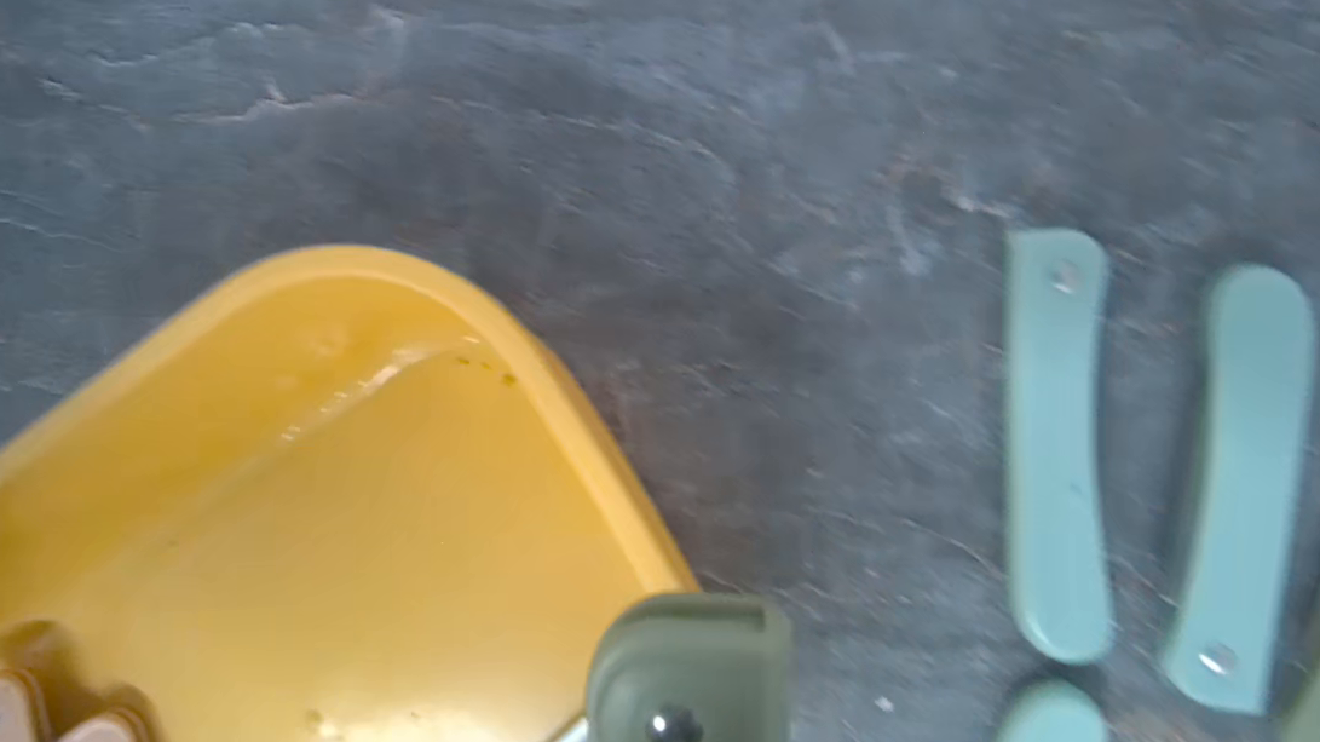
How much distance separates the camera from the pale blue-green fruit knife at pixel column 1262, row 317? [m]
0.195 meters

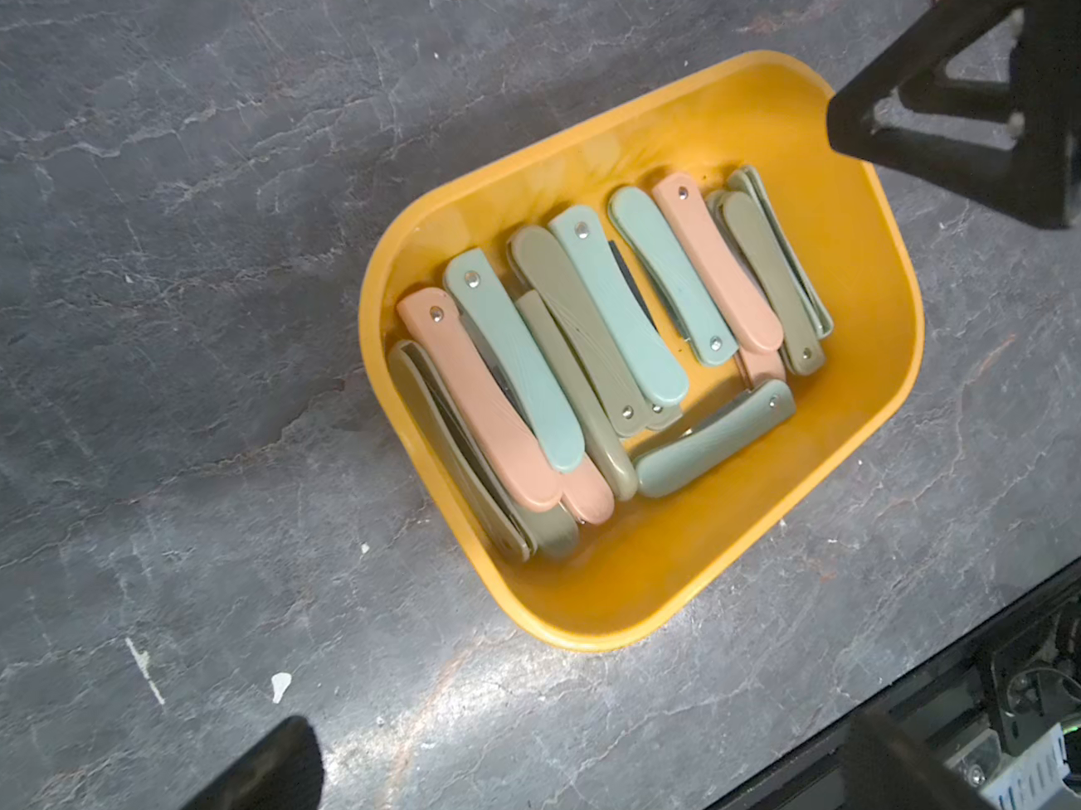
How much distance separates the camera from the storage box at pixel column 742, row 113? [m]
0.273 meters

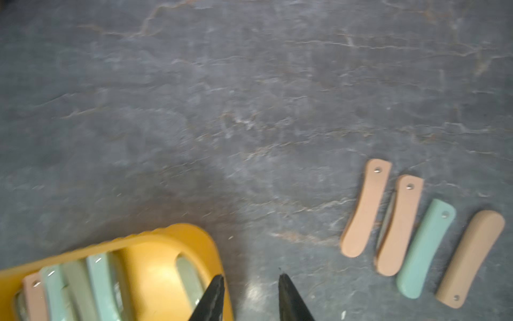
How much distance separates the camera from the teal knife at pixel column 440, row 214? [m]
0.183 meters

